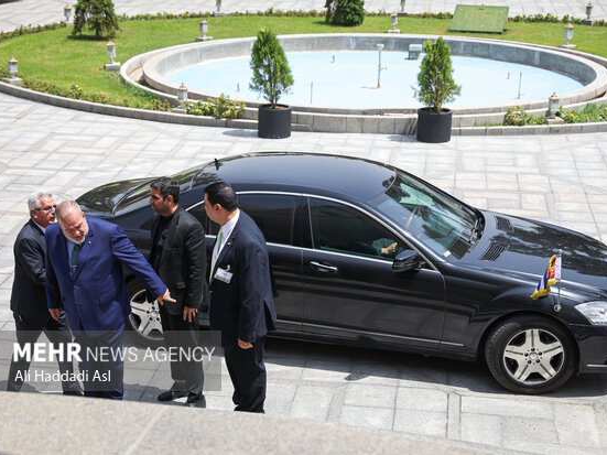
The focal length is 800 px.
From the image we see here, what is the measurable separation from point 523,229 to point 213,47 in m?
19.5

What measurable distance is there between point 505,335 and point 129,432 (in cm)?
382

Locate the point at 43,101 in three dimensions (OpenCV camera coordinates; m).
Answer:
(-5.83, -2.81, 18.03)

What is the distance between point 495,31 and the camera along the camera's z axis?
29544 millimetres

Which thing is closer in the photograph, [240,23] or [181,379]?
[181,379]

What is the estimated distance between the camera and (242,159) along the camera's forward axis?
26.4ft

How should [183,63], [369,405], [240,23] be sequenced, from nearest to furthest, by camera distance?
[369,405]
[183,63]
[240,23]

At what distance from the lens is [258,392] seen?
597 centimetres

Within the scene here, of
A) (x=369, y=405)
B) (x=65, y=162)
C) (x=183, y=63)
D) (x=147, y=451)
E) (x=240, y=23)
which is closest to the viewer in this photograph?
(x=147, y=451)

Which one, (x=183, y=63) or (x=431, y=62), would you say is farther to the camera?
(x=183, y=63)

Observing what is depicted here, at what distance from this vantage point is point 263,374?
5956 millimetres

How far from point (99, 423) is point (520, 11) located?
33.4 meters

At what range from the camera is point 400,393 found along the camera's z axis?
21.9 ft

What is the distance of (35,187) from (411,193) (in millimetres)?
6791

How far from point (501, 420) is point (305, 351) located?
1979 millimetres

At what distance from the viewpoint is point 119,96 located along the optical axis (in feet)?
61.4

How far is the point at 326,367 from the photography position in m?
7.15

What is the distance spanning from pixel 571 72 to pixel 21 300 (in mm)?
21160

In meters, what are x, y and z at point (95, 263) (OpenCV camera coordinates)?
(-1.47, 0.26, 5.67)

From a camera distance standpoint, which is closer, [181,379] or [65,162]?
[181,379]

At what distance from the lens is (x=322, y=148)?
47.5 feet

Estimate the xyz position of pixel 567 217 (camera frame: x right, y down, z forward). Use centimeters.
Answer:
(366, -14, 1100)

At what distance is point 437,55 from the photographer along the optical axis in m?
14.7
